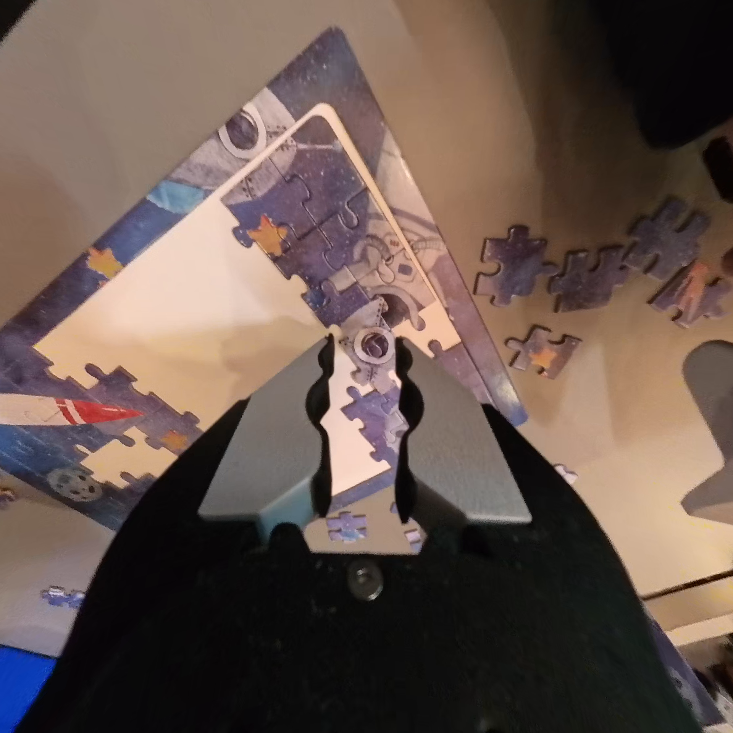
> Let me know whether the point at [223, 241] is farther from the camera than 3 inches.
Yep.
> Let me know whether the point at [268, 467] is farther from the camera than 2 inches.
Yep.
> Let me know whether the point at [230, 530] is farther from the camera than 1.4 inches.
Yep.
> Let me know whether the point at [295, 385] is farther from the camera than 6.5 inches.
Nope.
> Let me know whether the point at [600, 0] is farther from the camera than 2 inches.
Yep.
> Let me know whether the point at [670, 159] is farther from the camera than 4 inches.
Yep.
